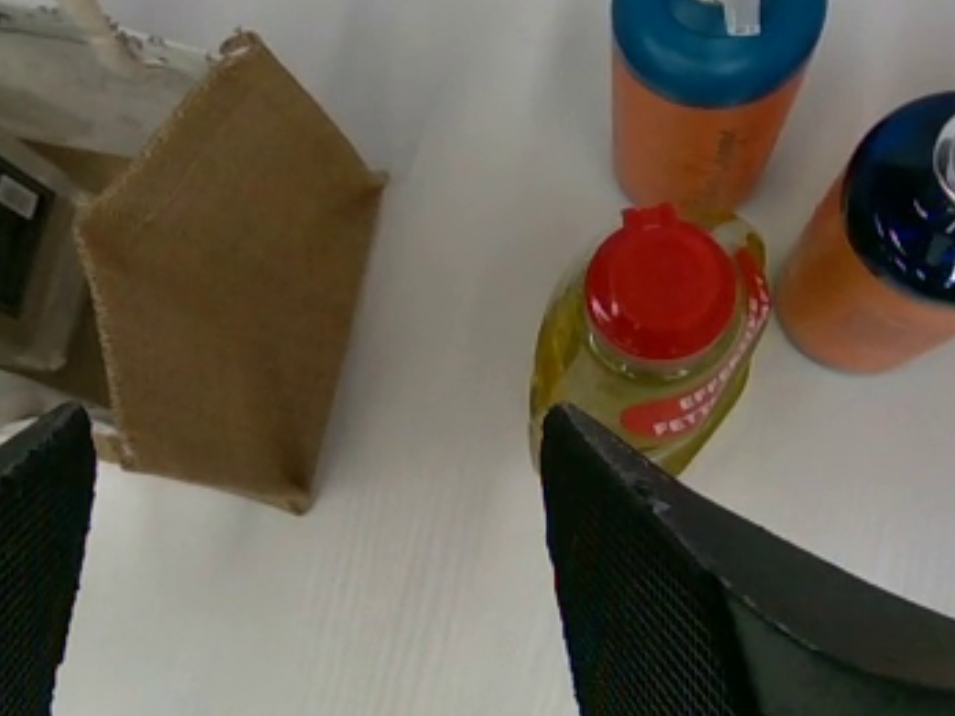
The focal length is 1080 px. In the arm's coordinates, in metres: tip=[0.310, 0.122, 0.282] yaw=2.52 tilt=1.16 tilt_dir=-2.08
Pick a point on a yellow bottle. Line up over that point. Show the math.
Yellow bottle: pixel (654, 322)
Where the gripper would land: (491, 519)
Error right in the picture ≈ 0.050 m
Error up in the picture ≈ 0.026 m
Picture right, in the arm's axes = (cos(yaw), sin(yaw)) = (cos(2.52), sin(2.52)) = (-0.813, 0.582)
Picture up, in the arm's axes = (-sin(yaw), cos(yaw)) = (-0.582, -0.813)
Move = error right × picture right + error up × picture up = 0.050 × (-0.813, 0.582) + 0.026 × (-0.582, -0.813) = (-0.056, 0.008) m
Goal = tip + move = (0.310, 0.122) + (-0.056, 0.008) = (0.254, 0.130) m
Length of the move = √((-0.056)² + 0.008²) = 0.057 m
Lined up already (within 0.02 m)? 0.057 ≥ 0.02, so no
